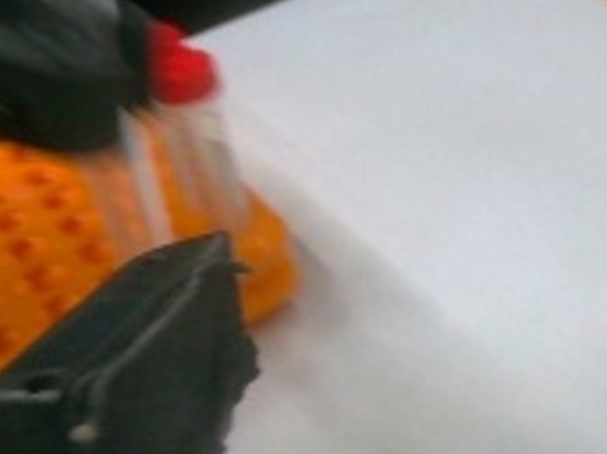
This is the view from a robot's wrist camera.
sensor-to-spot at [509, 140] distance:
40cm.
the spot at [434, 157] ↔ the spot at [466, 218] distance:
5cm.
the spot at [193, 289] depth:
8cm.
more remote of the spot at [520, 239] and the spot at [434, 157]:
The spot at [434, 157].
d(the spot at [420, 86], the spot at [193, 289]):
39cm.
